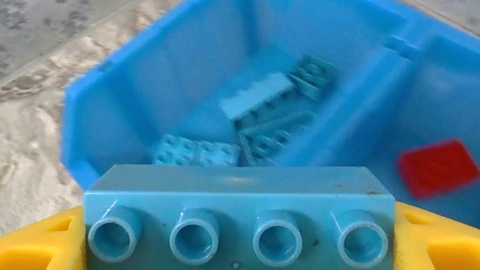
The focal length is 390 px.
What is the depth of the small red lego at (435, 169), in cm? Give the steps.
Physical span: about 5.1 cm
Endpoints: (403, 179), (472, 159)
Apparent span = sqrt((472 - 403)^2 + (179 - 159)^2) = 72 px
Distance = focal length * physical span / apparent span = 390 * 5.1 / 72 = 27.6 cm
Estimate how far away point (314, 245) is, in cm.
7.4
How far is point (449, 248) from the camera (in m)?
0.068
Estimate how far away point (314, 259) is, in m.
0.074
